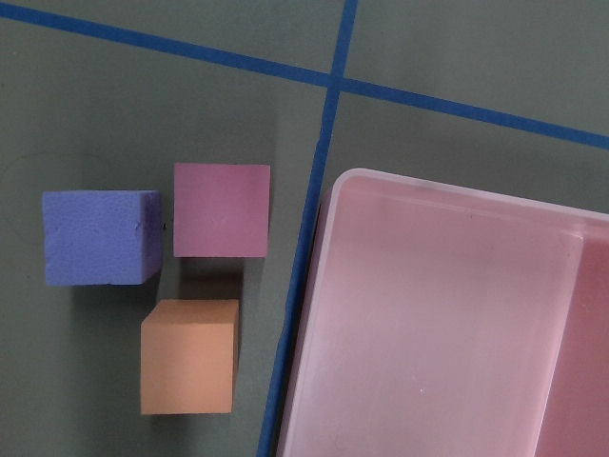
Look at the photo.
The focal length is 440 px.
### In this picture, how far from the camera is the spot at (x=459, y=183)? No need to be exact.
35 cm.

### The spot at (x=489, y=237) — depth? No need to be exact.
36 cm.

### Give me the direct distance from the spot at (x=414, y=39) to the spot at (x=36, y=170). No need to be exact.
30 cm.

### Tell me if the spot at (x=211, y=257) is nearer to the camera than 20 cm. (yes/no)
No.

